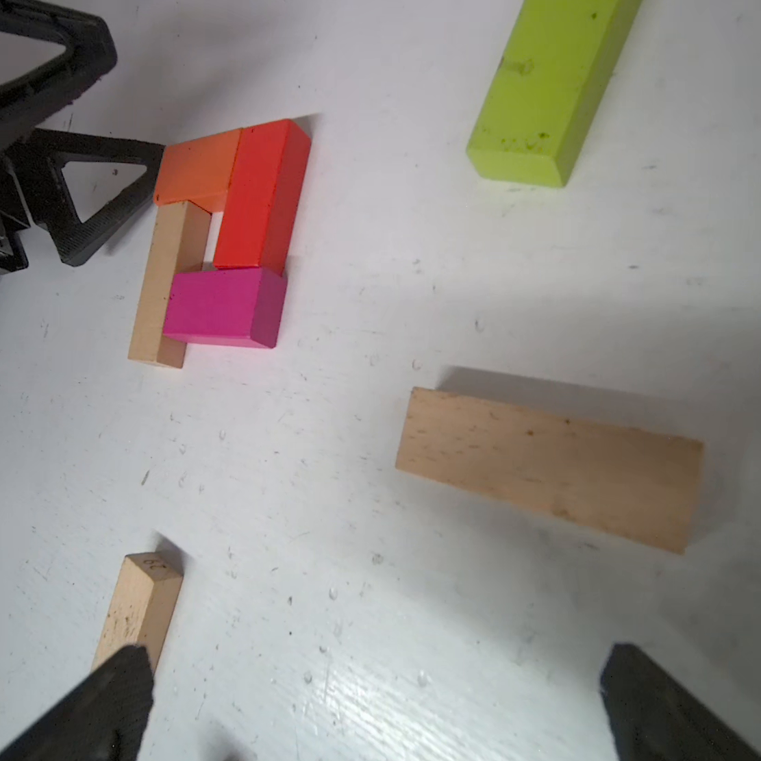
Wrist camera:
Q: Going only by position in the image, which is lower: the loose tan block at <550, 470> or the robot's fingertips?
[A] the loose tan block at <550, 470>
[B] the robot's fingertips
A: B
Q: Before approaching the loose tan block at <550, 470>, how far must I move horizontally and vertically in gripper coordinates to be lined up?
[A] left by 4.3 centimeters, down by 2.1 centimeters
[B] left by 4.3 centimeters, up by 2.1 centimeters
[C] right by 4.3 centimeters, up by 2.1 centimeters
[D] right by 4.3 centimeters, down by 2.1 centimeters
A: C
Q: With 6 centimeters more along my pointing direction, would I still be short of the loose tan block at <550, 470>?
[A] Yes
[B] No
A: B
